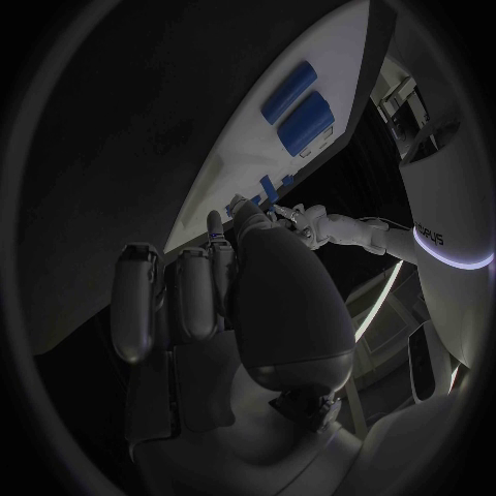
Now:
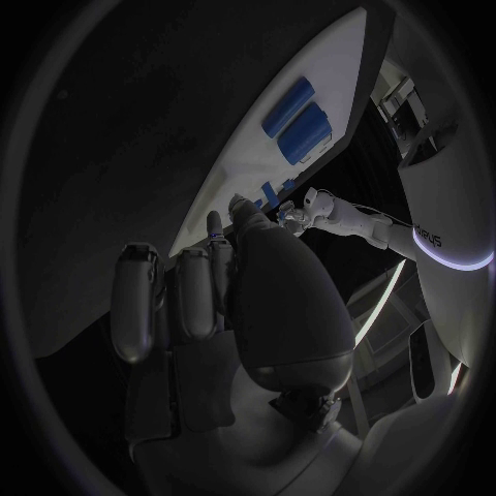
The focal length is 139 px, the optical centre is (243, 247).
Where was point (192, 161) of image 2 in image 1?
[186, 148]
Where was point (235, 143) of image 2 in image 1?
[232, 128]
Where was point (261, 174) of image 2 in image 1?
[260, 165]
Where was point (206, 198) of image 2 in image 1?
[201, 190]
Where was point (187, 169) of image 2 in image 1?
[181, 157]
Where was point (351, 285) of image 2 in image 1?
[349, 285]
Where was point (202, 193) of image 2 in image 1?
[197, 184]
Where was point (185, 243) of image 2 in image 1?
[181, 238]
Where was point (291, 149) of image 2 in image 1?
[292, 139]
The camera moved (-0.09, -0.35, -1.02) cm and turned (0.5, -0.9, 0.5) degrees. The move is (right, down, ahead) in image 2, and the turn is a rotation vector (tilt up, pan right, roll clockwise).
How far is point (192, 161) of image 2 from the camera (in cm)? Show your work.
In image 1: (186, 148)
Lens distortion: too large to triangulate
Depth by eye ≈ 10.9 cm
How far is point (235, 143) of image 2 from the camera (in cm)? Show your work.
In image 1: (232, 128)
Lens distortion: too large to triangulate
Depth by eye ≈ 11.1 cm
